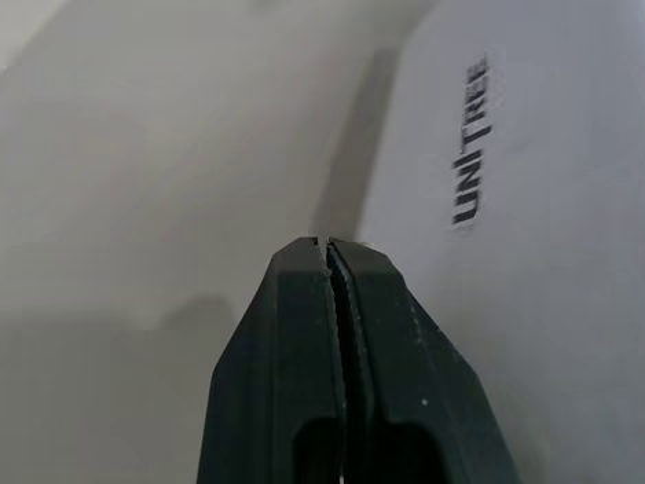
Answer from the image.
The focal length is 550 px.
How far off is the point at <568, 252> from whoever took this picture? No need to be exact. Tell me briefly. It's roughly 9 cm from the lens.
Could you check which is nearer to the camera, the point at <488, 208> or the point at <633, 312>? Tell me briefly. the point at <633, 312>
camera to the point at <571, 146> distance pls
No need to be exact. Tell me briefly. The camera is 10 cm from the point at <571, 146>.
